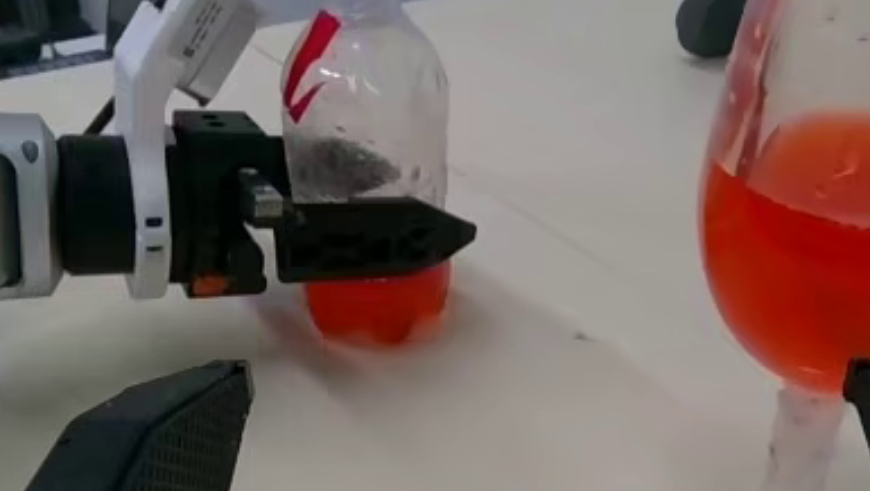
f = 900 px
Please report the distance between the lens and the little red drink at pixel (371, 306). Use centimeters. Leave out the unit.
35.6
